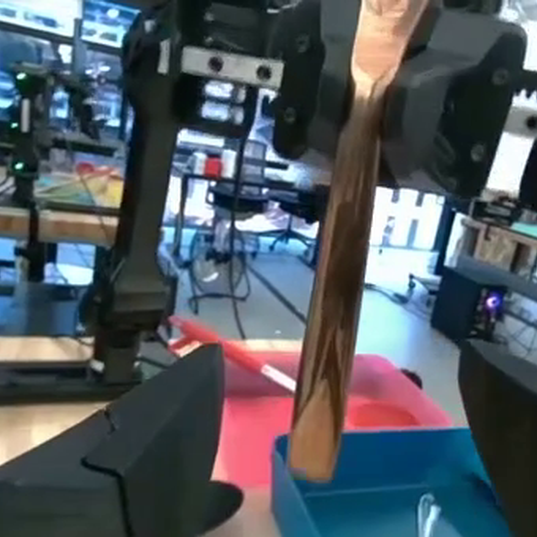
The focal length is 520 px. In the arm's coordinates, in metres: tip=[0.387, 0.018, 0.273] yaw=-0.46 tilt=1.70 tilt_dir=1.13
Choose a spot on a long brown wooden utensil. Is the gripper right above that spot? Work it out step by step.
Long brown wooden utensil: at (338, 237)
Going straight down, the gripper lands: below the picture
Gap right in the picture ≈ -0.004 m
Gap up in the picture ≈ 0.034 m
Picture right, in the arm's axes = (cos(yaw), sin(yaw)) = (cos(-0.46), sin(-0.46)) = (0.896, -0.444)
Picture up, in the arm's axes = (-sin(yaw), cos(yaw)) = (0.444, 0.896)
Move = gap right × picture right + gap up × picture up = -0.004 × (0.896, -0.444) + 0.034 × (0.444, 0.896) = (0.012, 0.032) m
Target = tip + move = (0.387, 0.018) + (0.012, 0.032) = (0.399, 0.050) m
Distance to move = √(0.012² + 0.032²) = 0.034 m
Lined up (within 0.02 m)? 0.034 ≥ 0.02, so no
